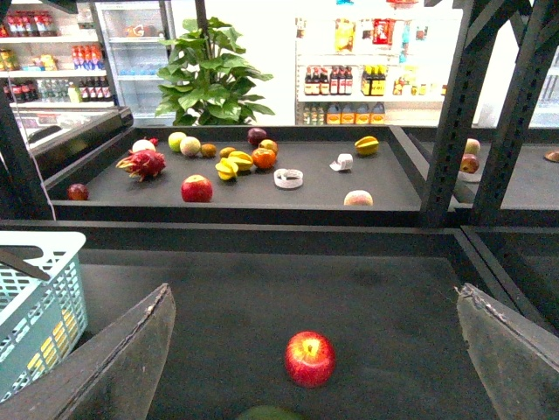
**What is the depth value of the red apple @ x=309, y=359? Tell me briefly.**
Close to 52.6 centimetres.

**Would you mind estimating how wide the red apple @ x=309, y=359 is? Tell me briefly.**
Best guess: 7.6 centimetres.

